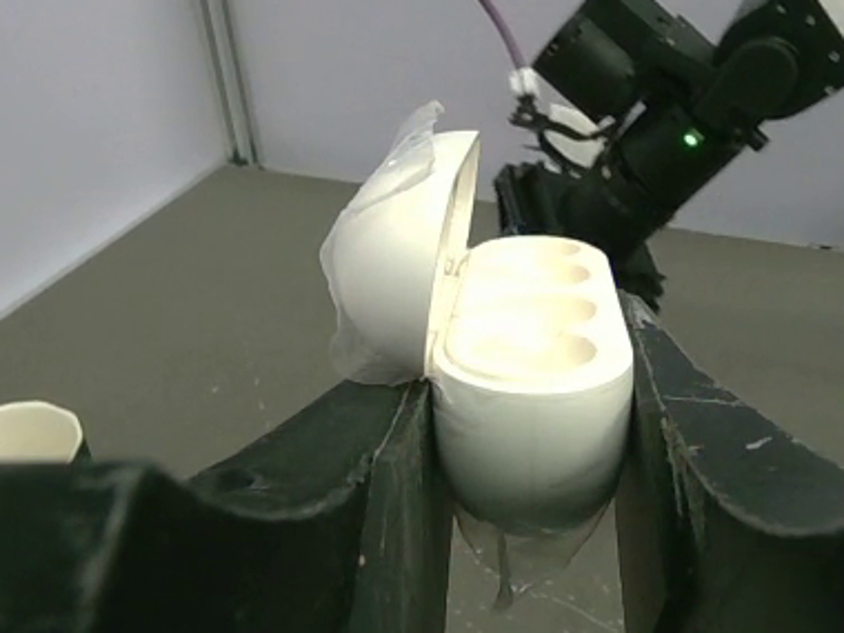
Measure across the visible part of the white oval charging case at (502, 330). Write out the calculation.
Actual size: about 4.5 cm
Endpoints: (411, 184), (606, 497)
Size in the image = sqrt((606 - 411)^2 + (497 - 184)^2) = 369 px
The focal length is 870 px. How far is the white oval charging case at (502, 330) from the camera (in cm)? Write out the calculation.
Depth = focal length * actual size / size in the image = 870 * 4.5 / 369 = 10.6 cm
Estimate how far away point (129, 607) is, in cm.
3.7
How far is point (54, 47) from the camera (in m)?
0.758
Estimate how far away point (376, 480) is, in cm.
7.5
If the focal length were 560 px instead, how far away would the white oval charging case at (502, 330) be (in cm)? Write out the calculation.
Depth = focal length * actual size / size in the image = 560 * 4.5 / 369 = 6.8 cm
